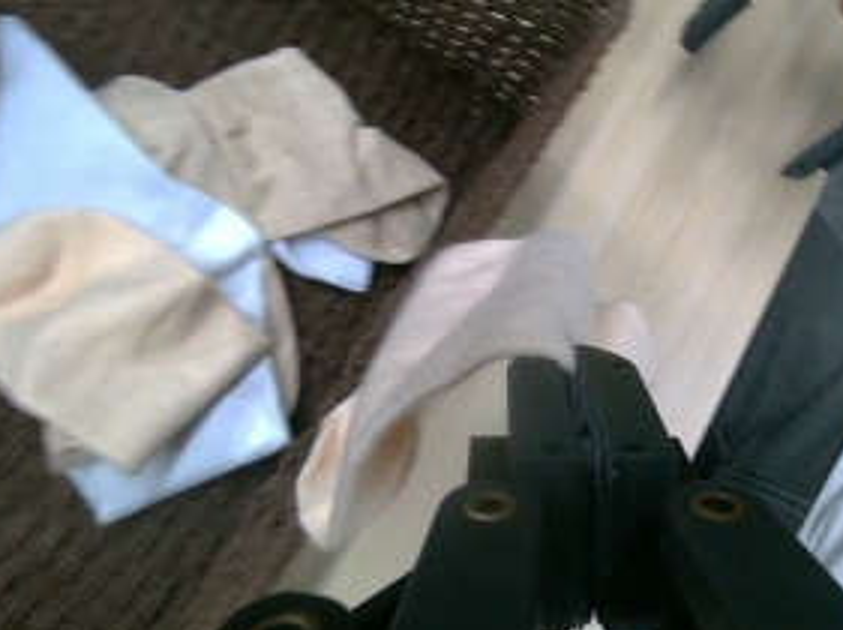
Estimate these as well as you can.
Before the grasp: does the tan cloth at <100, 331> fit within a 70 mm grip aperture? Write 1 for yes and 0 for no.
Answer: 0
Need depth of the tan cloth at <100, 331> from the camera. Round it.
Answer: 0.24 m
